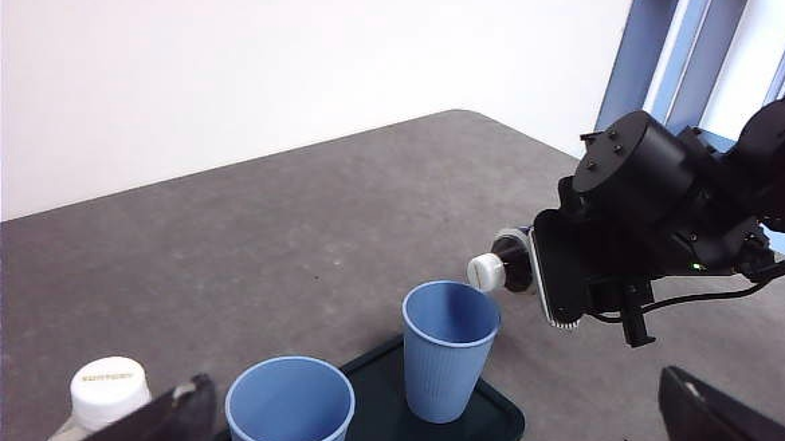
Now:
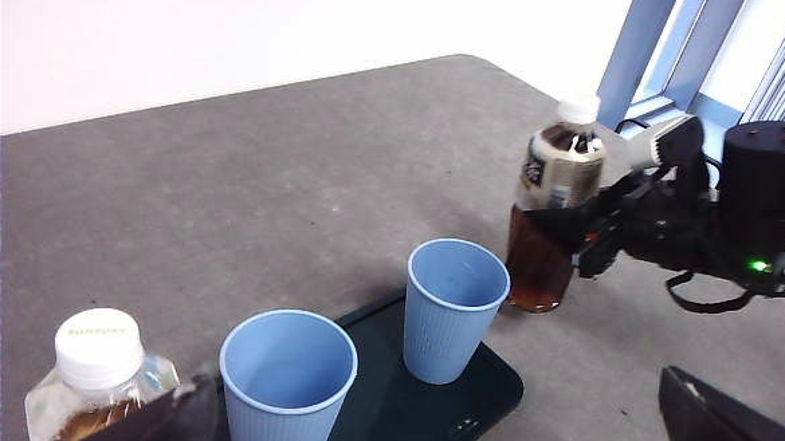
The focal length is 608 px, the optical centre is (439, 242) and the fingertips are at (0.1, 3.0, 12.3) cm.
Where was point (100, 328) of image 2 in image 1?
[110, 374]
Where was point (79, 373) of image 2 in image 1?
[93, 415]
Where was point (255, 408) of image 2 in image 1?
out of view
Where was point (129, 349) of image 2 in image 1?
[136, 391]
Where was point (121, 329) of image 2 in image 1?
[129, 374]
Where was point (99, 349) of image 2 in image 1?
[110, 392]
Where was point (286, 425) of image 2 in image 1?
out of view
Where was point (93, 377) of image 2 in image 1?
[104, 417]
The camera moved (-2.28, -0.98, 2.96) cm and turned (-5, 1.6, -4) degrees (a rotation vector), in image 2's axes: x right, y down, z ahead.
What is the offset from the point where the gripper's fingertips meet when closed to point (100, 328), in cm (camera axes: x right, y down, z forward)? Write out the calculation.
Same point in image 1: (110, 374)
Lens distortion: small
With the camera's turn undone = (110, 374) rotated by (5, -1.6, 4) degrees = (86, 297)
Disparity in y = 297 − 328 = -31 px
Pixels from centre = 297 − 242 = 55 px
Depth = (focal length × move down − pixels from centre × move ahead) / disparity = (608 × (-0.98) − 55 × 2.96) / (-31) = (-595.84 − 162.8) / (-31) = -758.64 / (-31) = 24.5 cm
Right of the camera = (x − centre x) × depth / focal length = (100 − 439) × 24.5 / 608 = -13.7 cm
Down from the camera = (y − centre y) × depth / focal length = (328 − 242) × 24.5 / 608 = 3.5 cm
From the fingertips = (right, down, depth) − fingertips = (-13.7, 3.5, 24.5) − (0.1, 3.0, 12.3) = (-13.8, 0.5, 12.2) cm
Would closing now pinch that exact spot? no
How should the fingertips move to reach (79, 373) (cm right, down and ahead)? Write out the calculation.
Same point in image 1: (93, 415)
Lens distortion: small
With the camera's turn undone = (93, 415) rotated by (5, -1.6, 4) degrees = (68, 336)
Disparity in y = 336 − 373 = -37 px
Pixels from centre = 336 − 242 = 94 px
Depth = (focal length × move down − pixels from centre × move ahead) / disparity = (608 × (-0.98) − 94 × 2.96) / (-37) = (-595.84 − 278.24) / (-37) = -874.08 / (-37) = 23.6 cm
Right of the camera = (x − centre x) × depth / focal length = (79 − 439) × 23.6 / 608 = -14.0 cm
Down from the camera = (y − centre y) × depth / focal length = (373 − 242) × 23.6 / 608 = 5.1 cm
From the fingertips = (right, down, depth) − fingertips = (-14.0, 5.1, 23.6) − (0.1, 3.0, 12.3) = (-14.1, 2.1, 11.3) cm
Would closing now pinch that exact spot? no
